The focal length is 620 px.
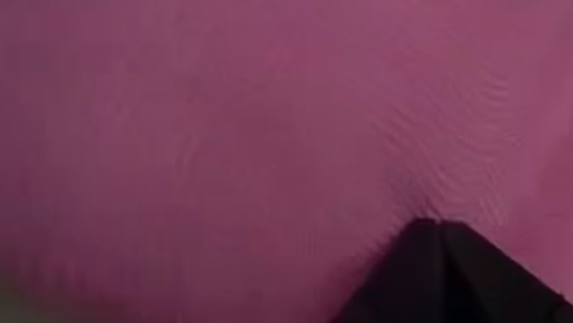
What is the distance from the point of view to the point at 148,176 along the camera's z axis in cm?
8.8

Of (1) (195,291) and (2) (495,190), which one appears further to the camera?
(2) (495,190)

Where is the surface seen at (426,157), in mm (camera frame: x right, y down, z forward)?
(25, -1, 107)

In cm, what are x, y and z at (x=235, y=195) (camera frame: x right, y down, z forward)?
(-0.7, 0.5, 9.3)

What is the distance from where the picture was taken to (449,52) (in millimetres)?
108

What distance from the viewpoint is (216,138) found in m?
0.091

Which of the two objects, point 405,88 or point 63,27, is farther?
point 405,88

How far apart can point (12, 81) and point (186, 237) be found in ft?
0.097

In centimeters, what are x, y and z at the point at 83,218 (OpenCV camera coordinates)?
(-2.6, 0.7, 8.5)

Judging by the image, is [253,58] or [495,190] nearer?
[253,58]

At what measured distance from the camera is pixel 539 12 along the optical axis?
116mm

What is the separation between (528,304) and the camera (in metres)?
0.069

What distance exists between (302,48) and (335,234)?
3.0 cm

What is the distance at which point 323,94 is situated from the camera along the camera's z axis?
0.321 ft

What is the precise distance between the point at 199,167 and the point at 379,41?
36 mm

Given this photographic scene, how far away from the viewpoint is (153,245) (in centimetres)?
8.9

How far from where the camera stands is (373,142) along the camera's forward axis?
0.102m

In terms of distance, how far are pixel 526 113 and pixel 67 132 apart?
3.20 inches

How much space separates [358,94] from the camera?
0.101 metres
